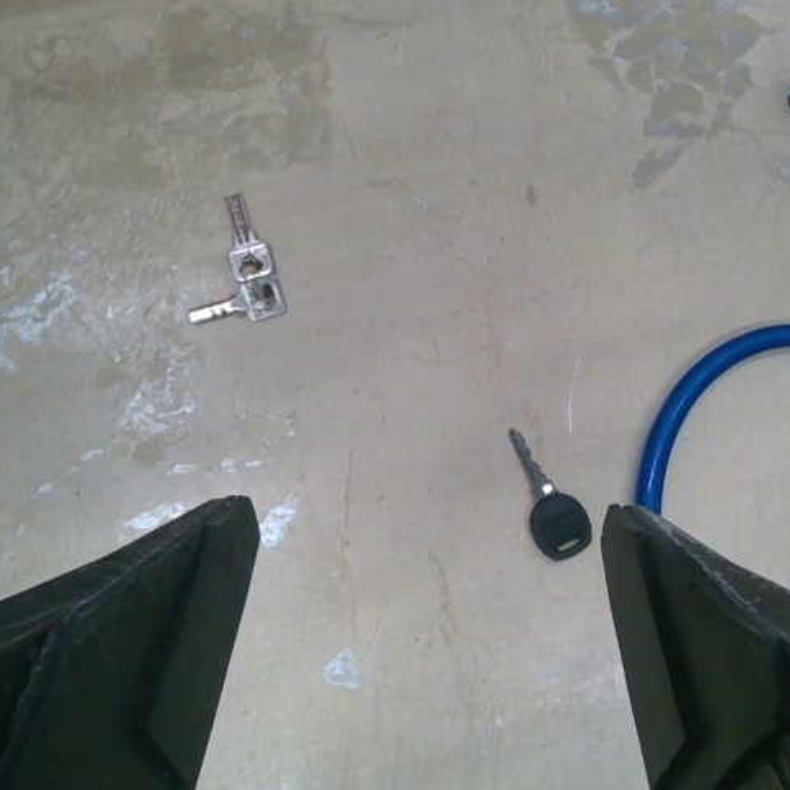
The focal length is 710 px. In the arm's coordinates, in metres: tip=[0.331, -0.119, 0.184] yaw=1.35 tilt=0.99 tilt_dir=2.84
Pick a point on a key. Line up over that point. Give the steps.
Key: at (563, 534)
Spot straight below the gripper: (396, 508)
Offset right in the image ≈ 0.075 m
Offset up in the image ≈ -0.012 m
Image right, in the arm's axes = (cos(yaw), sin(yaw)) = (cos(1.35), sin(1.35)) = (0.219, 0.976)
Image up, in the arm's axes = (-sin(yaw), cos(yaw)) = (-0.976, 0.219)
Move = offset right × image right + offset up × image up = 0.075 × (0.219, 0.976) + (-0.012) × (-0.976, 0.219) = (0.028, 0.071) m
Goal = tip + move = (0.331, -0.119) + (0.028, 0.071) = (0.359, -0.048) m
Distance to move = √(0.028² + 0.071²) = 0.076 m
Lined up before moving (within 0.02 m)? 0.076 ≥ 0.02, so no
